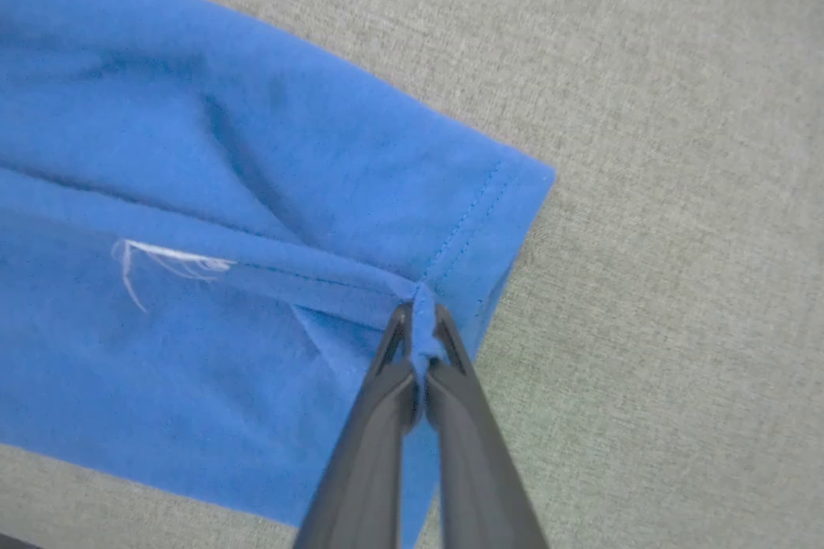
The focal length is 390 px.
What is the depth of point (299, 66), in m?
0.11
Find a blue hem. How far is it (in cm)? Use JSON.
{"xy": [470, 220], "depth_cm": 11.7}
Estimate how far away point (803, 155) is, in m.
0.14
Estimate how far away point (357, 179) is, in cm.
11.5
